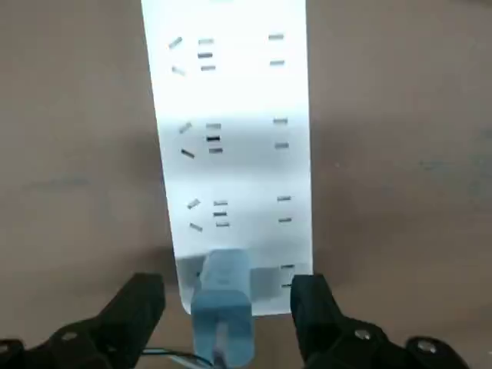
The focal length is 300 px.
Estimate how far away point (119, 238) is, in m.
0.191
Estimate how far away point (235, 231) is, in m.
0.167
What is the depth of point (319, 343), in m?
0.101
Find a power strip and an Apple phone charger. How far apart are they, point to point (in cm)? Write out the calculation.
Power strip: at (231, 139), depth ≈ 15.7 cm
Apple phone charger: at (223, 304), depth ≈ 13.2 cm
Difference across the image ≈ 7.8 cm
Depth difference = 15.7 − 13.2 = 2.5 cm
Straight-line distance = √(difference across the image² + depth difference²) = √(7.8² + 2.5²) = 8.2 cm
